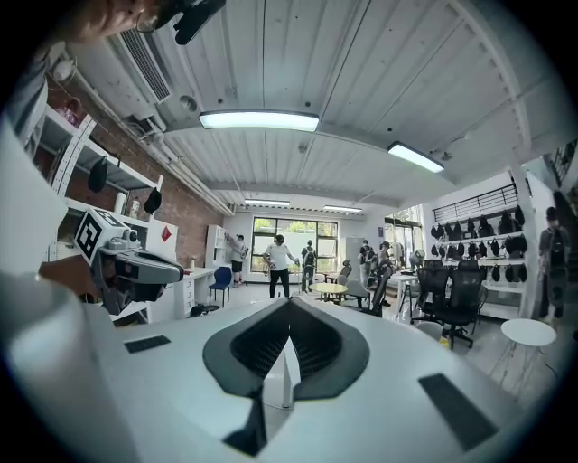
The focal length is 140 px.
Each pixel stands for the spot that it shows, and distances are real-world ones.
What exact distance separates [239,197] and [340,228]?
12.432 ft

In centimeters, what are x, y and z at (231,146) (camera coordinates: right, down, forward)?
(-97.8, -139.4, 198.8)

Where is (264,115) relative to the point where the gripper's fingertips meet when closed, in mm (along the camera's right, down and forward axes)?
(-243, -1161, 977)

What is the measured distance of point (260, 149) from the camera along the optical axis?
82.42 inches

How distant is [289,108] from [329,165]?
1367 millimetres

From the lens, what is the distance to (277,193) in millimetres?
3342

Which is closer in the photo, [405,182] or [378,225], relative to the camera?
[405,182]

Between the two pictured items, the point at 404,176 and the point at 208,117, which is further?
the point at 404,176

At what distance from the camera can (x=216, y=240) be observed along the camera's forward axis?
12.337 feet

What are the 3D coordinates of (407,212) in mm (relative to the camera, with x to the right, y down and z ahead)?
(5069, -748, 4831)

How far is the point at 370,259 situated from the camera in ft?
12.73

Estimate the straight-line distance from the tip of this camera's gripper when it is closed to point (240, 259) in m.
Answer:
4.76

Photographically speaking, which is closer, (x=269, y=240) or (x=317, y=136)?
(x=317, y=136)

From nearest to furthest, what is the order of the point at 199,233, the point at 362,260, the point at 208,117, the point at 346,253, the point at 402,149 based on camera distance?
the point at 208,117 < the point at 402,149 < the point at 199,233 < the point at 362,260 < the point at 346,253

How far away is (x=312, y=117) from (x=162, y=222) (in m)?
2.08

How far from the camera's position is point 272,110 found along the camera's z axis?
1.06 metres

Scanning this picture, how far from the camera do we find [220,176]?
116.57 inches

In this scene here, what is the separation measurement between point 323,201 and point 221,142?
3.33m

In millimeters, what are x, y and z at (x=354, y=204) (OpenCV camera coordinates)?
(2071, -821, 4146)

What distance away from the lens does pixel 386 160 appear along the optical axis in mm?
2039

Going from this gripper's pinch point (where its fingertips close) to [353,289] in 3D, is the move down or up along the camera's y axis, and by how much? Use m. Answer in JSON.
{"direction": "down", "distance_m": 0.930}

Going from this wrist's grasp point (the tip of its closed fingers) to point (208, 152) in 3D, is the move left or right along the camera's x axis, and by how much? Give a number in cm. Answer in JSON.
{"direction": "left", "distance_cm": 147.2}

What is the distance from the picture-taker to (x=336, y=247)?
5.16 metres

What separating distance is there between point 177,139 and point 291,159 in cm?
200.2

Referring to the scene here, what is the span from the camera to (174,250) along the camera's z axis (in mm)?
1580

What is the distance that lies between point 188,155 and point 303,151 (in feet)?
7.06

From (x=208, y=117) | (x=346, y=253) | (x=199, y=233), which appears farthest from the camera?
(x=346, y=253)
